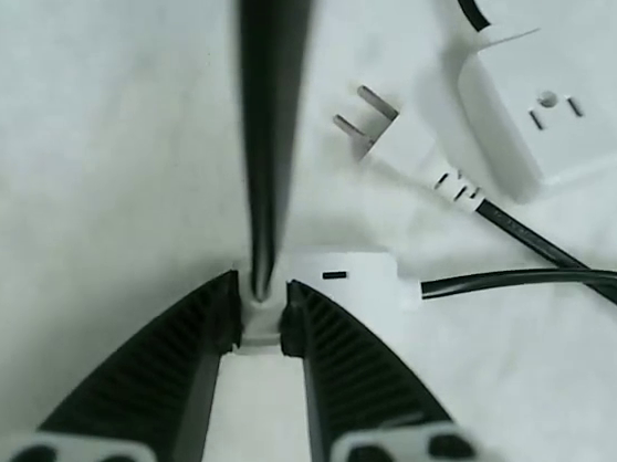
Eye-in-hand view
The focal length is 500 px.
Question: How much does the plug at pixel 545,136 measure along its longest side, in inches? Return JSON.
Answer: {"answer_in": 1.9}

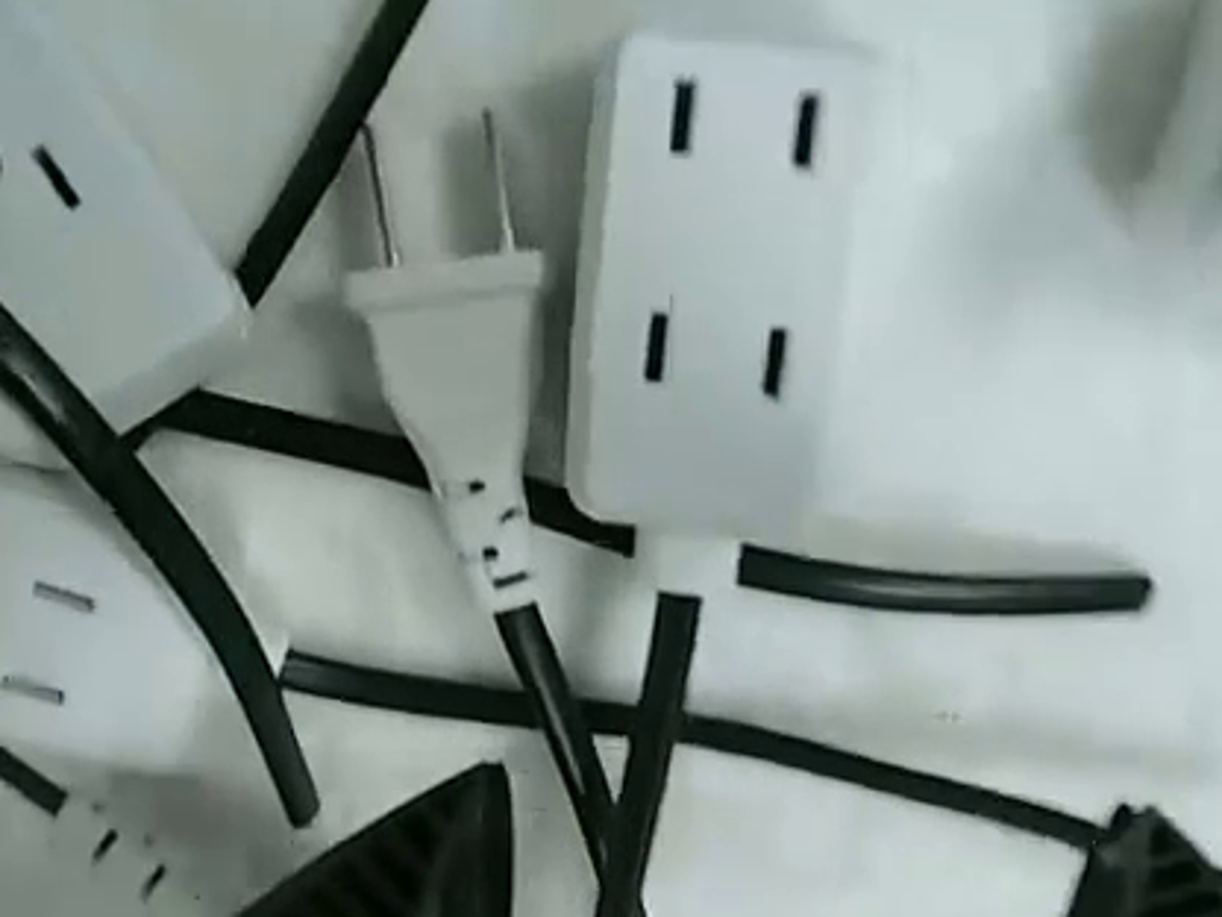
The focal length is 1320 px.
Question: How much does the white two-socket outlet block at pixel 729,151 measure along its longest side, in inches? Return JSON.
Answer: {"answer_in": 1.8}

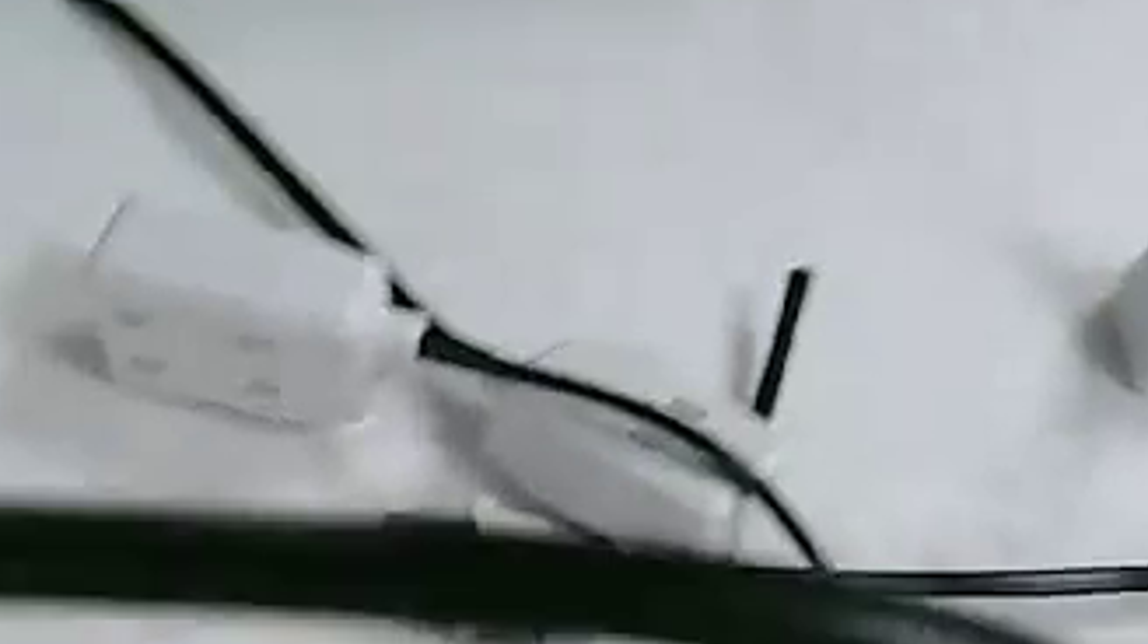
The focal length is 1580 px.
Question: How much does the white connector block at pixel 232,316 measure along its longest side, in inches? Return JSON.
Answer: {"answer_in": 2.3}

